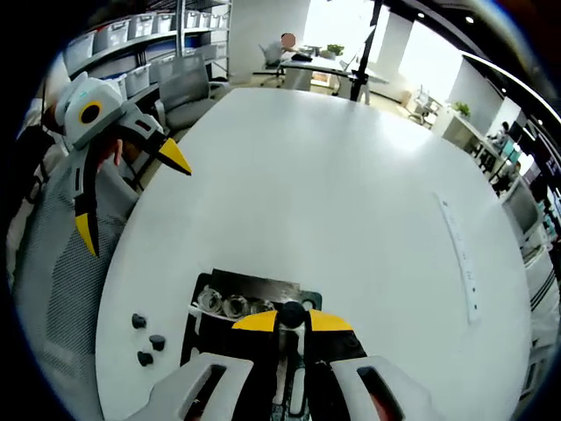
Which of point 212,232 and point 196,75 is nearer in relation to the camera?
point 212,232

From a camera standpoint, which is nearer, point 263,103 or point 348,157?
point 348,157

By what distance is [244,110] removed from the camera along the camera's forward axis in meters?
0.428

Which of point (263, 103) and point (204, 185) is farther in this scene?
point (263, 103)

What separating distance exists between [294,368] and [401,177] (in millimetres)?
380

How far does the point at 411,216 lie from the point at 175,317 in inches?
14.81

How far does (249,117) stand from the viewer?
403 millimetres

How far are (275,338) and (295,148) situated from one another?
329 mm

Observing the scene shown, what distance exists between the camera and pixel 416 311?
18.3 cm

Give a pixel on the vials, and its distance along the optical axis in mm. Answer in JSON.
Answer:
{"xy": [234, 304], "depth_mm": 136}

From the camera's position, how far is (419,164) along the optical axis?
1.249ft

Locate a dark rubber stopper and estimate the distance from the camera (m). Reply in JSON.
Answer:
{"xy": [294, 310], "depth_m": 0.119}

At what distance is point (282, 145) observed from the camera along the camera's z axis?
1.118 ft

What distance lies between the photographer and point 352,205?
0.271 metres

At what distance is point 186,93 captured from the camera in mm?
1231

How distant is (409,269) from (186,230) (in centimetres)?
31.2

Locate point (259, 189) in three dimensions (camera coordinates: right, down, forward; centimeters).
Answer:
(-4.6, -5.0, 27.0)

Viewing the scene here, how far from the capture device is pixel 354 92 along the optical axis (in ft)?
2.250

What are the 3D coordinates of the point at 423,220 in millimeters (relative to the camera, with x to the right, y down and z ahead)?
(240, -4, 273)
